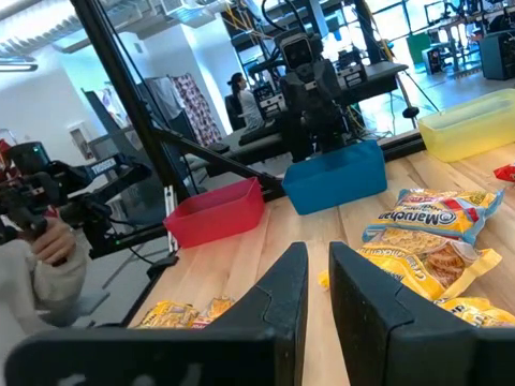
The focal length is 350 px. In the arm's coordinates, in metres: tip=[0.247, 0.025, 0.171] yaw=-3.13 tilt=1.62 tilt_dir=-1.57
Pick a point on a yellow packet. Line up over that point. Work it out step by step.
Yellow packet: at (435, 263)
Going straight down, the gripper lands: below the image
Gap right in the image ≈ 0.081 m
Gap up in the image ≈ 0.187 m
Image right, in the arm's axes = (cos(yaw), sin(yaw)) = (cos(-3.13), sin(-3.13)) = (-1.000, -0.012)
Image up, in the arm's axes = (-sin(yaw), cos(yaw)) = (0.012, -1.000)
Move = gap right × image right + gap up × image up = 0.081 × (-1.000, -0.012) + 0.187 × (0.012, -1.000) = (-0.079, -0.188) m
Target = tip + move = (0.247, 0.025) + (-0.079, -0.188) = (0.168, -0.163) m
Length of the move = √((-0.079)² + (-0.188)²) = 0.204 m
Lined up to begin with (within 0.02 m)? 0.204 ≥ 0.02, so no
